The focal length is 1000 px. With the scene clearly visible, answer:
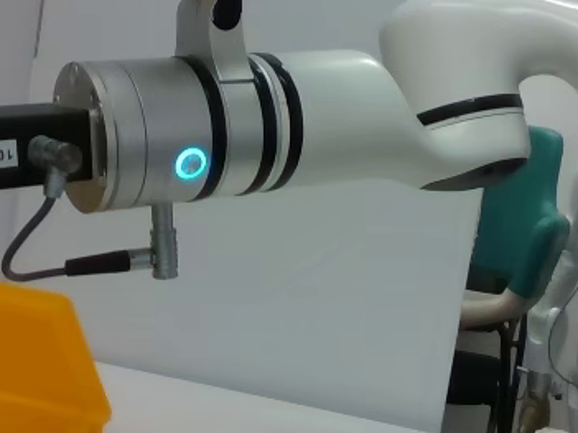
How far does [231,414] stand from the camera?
79.2 cm

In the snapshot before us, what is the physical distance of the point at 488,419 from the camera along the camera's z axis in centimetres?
253.8

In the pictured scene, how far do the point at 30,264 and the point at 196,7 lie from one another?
52.3 centimetres

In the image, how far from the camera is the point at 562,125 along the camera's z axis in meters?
2.42

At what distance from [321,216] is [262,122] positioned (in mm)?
418

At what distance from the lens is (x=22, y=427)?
1.807 feet

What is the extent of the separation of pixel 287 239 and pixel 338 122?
15.90 inches

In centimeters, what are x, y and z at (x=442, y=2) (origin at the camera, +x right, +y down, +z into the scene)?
(8.2, -11.5, 54.2)

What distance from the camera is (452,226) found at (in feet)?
2.73

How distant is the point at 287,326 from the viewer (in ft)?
2.82

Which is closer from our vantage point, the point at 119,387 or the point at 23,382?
the point at 23,382

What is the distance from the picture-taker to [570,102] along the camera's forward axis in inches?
94.91

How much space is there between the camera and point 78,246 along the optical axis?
34.92 inches

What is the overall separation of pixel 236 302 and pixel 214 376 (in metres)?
0.07

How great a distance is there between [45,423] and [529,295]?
3.831 ft

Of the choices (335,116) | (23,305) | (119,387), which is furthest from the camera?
(119,387)

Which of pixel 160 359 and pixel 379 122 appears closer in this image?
pixel 379 122

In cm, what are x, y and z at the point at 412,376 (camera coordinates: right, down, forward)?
(10.3, 13.3, 84.4)

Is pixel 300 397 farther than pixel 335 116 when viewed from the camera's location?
Yes

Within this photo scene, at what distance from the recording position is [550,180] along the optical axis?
180.2 cm

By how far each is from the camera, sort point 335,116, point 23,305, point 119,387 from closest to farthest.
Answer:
point 335,116, point 23,305, point 119,387

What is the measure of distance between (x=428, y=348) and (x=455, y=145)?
35.1 centimetres

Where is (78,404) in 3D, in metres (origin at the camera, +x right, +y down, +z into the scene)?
(-0.117, 0.104, 0.553)
